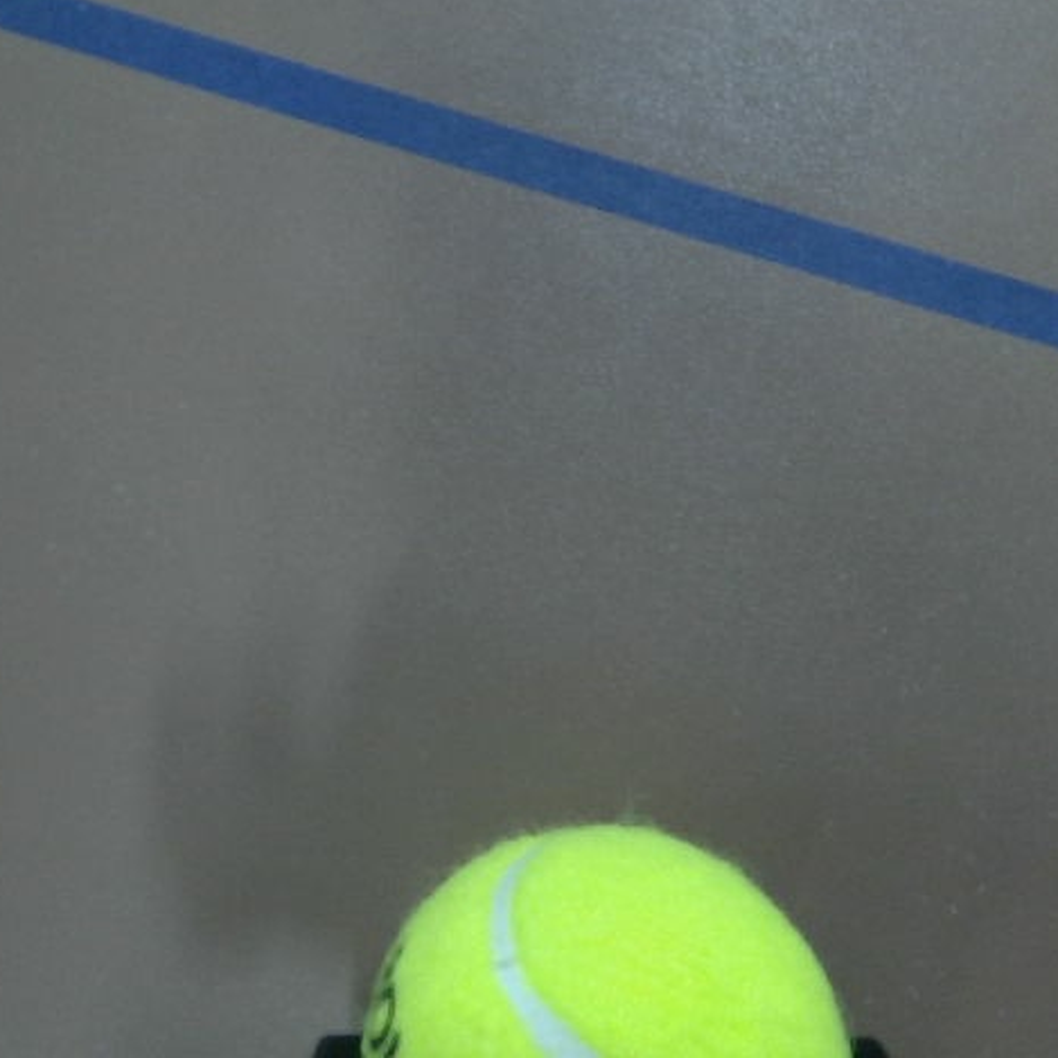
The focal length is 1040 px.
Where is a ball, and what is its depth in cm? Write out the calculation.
Location: (585, 939)
Endpoints: (395, 941), (804, 941)
Size in pixels = 804 − 395 = 409 px
Real size ≈ 5.5 cm
Distance = focal length × real size / size in pixels = 1040 × 5.5 / 409 = 14.0 cm
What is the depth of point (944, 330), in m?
0.192
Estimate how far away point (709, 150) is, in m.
0.195
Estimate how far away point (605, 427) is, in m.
0.190
